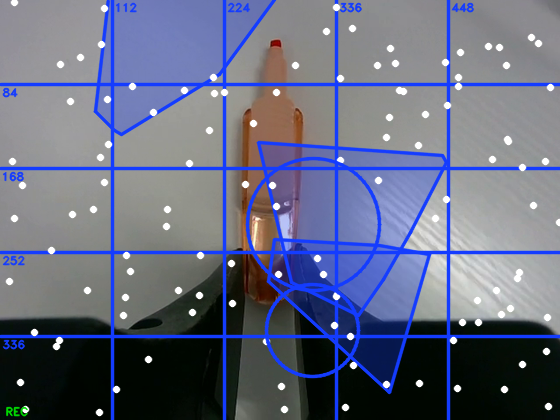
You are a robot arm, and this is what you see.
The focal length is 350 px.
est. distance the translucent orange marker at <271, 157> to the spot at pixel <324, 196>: 29 mm
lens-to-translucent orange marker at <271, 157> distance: 147 mm
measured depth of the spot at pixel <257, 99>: 153 mm
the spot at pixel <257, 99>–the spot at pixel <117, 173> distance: 72 mm
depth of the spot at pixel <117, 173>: 158 mm
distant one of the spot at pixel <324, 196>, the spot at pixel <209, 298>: the spot at pixel <324, 196>
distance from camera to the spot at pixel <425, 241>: 151 mm
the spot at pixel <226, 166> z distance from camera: 157 mm
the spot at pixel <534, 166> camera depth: 154 mm
